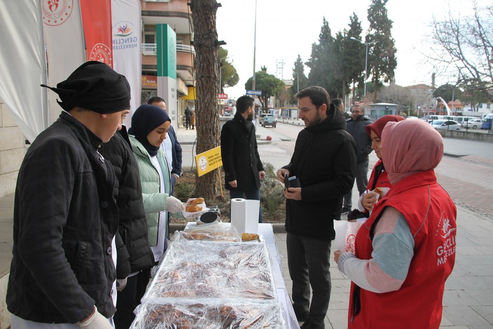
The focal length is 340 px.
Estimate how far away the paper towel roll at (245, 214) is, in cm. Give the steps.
Opposite edges: (241, 198), (241, 234)
Actual span ≈ 29.1 cm
Span in pixels = 234 - 198 = 36 px
Depth = focal length * actual span / span in pixels = 340 * 29.1 / 36 = 274.8 cm
